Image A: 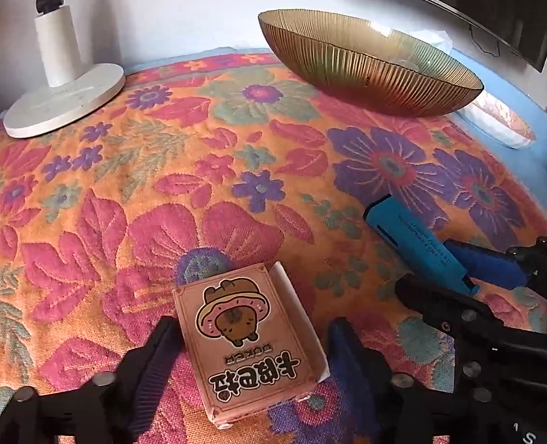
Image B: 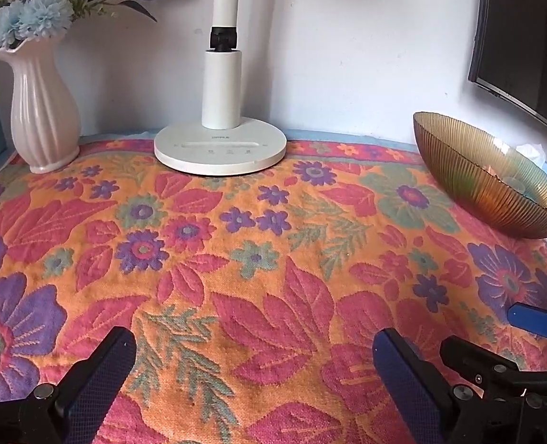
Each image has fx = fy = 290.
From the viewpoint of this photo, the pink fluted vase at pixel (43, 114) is twenty-three centimetres away.
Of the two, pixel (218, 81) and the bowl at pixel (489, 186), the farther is pixel (218, 81).
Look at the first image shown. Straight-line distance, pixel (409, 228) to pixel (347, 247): four centimetres.
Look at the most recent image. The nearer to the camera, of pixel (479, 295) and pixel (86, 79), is pixel (479, 295).
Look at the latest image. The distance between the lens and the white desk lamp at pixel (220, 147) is thirty-one centimetres.
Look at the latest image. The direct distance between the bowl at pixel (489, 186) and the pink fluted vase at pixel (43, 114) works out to forty-six centimetres.
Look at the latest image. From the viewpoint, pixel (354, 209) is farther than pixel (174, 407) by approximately fifteen centimetres.
